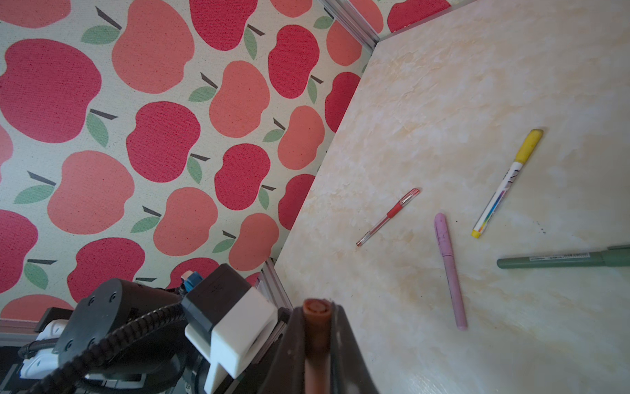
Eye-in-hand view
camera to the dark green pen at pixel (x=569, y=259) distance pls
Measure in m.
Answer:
0.221 meters
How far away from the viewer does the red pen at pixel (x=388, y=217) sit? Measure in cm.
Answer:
41.8 centimeters
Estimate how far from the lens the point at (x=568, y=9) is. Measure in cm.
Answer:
29.4 centimeters
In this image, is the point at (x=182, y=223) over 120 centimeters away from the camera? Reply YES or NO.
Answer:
NO
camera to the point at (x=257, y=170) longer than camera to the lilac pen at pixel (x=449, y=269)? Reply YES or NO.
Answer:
YES
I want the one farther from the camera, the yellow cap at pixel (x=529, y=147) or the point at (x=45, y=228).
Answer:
the point at (x=45, y=228)
